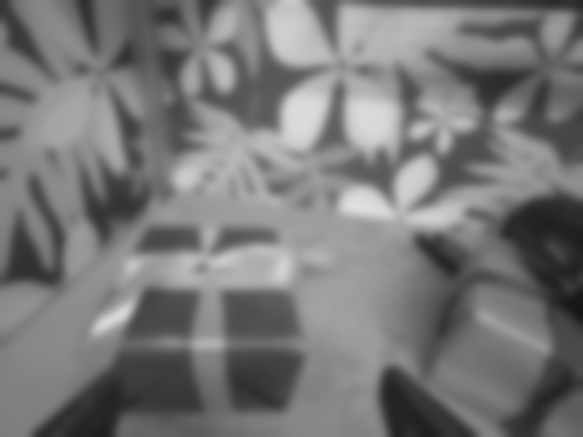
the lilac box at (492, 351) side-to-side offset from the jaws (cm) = 17 to the right
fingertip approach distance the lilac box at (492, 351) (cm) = 7
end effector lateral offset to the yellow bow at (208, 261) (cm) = 4 to the left
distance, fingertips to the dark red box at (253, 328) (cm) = 8
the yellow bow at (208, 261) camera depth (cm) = 21
